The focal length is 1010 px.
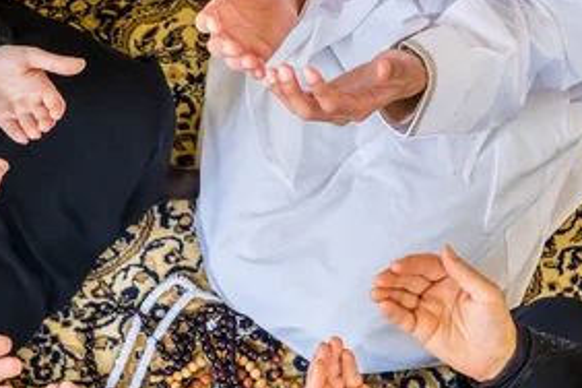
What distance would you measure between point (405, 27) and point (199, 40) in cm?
60

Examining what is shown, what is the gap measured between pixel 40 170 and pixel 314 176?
383 mm

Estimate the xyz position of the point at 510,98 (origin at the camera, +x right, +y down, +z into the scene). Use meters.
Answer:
(0.26, -0.11, 1.24)

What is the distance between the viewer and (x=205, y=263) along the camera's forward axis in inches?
62.2

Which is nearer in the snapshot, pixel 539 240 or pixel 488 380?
pixel 488 380

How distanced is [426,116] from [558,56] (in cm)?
20

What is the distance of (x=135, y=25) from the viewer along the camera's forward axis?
5.92 feet

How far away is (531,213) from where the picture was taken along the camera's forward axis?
145 cm

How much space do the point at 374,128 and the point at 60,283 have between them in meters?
0.50

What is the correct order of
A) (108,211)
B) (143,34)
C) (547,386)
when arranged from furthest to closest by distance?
(143,34), (108,211), (547,386)

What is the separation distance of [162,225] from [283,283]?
317mm

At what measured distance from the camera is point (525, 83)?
1243 mm

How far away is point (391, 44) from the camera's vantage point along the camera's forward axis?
4.28 ft

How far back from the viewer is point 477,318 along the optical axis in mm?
1121

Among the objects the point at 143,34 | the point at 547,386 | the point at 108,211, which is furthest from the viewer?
the point at 143,34

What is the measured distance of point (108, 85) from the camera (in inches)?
55.9

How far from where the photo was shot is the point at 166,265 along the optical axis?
161cm

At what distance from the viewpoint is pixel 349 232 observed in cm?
137

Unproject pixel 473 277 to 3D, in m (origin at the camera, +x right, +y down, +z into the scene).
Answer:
(0.19, 0.09, 1.11)

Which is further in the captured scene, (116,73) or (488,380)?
(116,73)

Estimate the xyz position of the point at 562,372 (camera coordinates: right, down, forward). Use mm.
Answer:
(292, 195, 1130)

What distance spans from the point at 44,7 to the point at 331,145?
70 centimetres

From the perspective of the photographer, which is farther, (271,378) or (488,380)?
(271,378)
